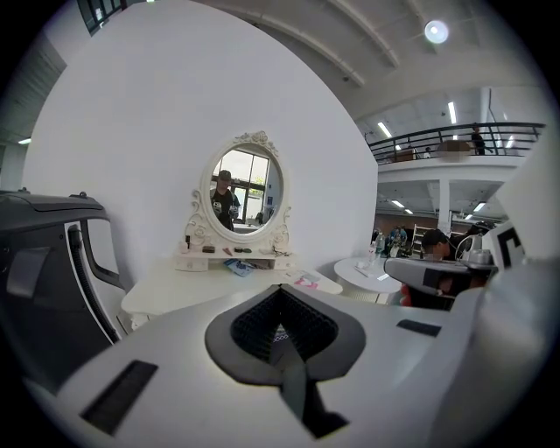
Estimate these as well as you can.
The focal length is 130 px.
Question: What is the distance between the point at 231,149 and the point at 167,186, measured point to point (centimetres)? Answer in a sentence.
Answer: From the point at 231,149 to the point at 167,186 it is 41.6 centimetres.

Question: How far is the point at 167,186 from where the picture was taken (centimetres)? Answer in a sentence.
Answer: The camera is separated from the point at 167,186 by 55.7 centimetres.

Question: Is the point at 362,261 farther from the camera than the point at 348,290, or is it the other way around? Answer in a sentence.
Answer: In terms of distance to the camera, between the point at 362,261 and the point at 348,290 the larger belongs to the point at 362,261.

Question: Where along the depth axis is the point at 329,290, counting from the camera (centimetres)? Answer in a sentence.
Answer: The distance between the lens and the point at 329,290 is 62.4 centimetres.

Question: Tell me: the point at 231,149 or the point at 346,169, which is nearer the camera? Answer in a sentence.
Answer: Looking at the point at 231,149 and the point at 346,169, what sits nearer the lens is the point at 231,149.

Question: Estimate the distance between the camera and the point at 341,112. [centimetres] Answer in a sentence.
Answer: Seen from the camera, the point at 341,112 lies at a depth of 112.3 centimetres.

